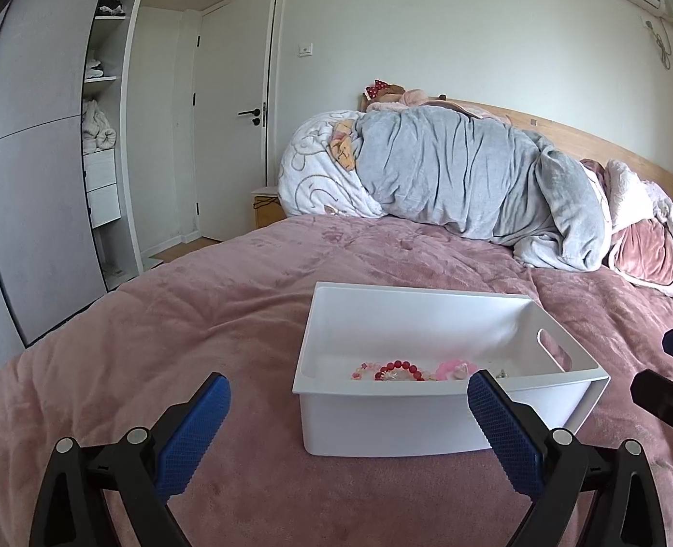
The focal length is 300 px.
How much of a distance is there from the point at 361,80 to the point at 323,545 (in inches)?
69.50

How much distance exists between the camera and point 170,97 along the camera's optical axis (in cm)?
178.5

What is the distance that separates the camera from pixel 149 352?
0.304 m

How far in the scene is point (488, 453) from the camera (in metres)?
0.221

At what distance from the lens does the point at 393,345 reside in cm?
36.1

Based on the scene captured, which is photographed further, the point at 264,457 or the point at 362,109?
the point at 362,109

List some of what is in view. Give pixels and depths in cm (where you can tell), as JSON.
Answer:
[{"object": "door", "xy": [233, 118], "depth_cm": 180.2}, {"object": "red bead bracelet", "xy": [399, 370]}, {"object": "white plastic bin", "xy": [382, 417], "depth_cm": 19.8}, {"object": "wardrobe", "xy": [30, 151]}, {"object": "pink bracelet", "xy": [455, 370]}, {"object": "pink bedspread", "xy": [199, 325], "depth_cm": 36.7}]

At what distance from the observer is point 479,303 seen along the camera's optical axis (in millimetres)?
338

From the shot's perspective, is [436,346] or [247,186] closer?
[436,346]

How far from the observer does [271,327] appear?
1.273ft

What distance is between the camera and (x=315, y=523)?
168mm

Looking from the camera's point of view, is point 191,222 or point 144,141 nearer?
point 144,141

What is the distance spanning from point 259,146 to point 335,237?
139.3cm

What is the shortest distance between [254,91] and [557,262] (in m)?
1.924

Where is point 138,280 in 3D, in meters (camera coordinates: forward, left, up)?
(0.428, 0.340, -0.006)

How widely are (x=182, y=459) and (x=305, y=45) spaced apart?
1.997m

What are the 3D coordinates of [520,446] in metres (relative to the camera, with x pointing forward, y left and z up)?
(0.061, -0.052, -0.048)

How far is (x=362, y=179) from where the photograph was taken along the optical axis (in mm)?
866
